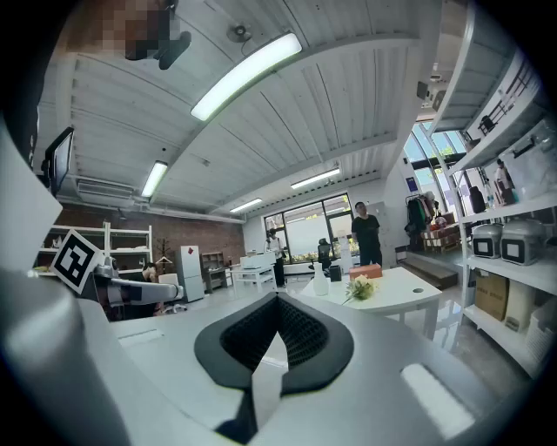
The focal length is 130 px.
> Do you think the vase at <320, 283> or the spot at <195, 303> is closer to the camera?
the vase at <320, 283>
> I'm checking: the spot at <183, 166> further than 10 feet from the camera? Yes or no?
no
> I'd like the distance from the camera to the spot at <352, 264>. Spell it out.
eleven feet
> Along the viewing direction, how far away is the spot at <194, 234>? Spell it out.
thirteen feet
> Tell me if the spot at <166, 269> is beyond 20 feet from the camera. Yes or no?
no
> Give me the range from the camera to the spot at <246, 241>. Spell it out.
nineteen feet
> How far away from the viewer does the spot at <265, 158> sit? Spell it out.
eight feet
